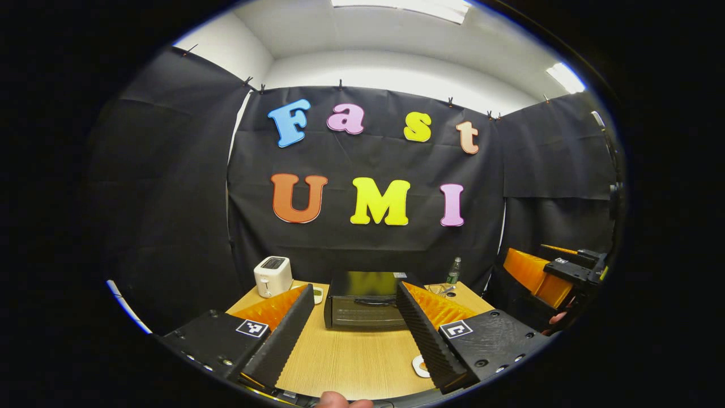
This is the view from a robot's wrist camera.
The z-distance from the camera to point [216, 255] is 27.5 inches.
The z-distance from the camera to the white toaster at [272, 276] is 23.6 inches.
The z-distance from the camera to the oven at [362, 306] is 18.3 inches.
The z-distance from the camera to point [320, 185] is 36.7 inches.
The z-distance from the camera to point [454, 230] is 37.4 inches.
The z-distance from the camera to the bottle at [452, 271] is 29.1 inches.
